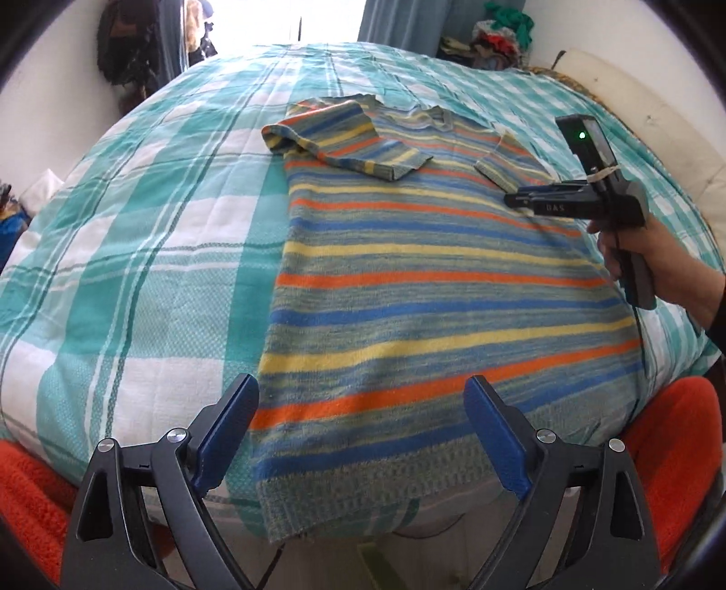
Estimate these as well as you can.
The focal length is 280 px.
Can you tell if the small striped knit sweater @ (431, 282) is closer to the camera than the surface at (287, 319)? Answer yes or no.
no

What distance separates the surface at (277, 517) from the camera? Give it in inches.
3.6 in

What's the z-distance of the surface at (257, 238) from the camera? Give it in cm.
20.2 cm

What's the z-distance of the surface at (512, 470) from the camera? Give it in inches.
2.4 in

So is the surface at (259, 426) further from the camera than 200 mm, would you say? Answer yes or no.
no

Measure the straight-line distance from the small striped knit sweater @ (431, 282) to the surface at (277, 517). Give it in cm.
16.6 cm

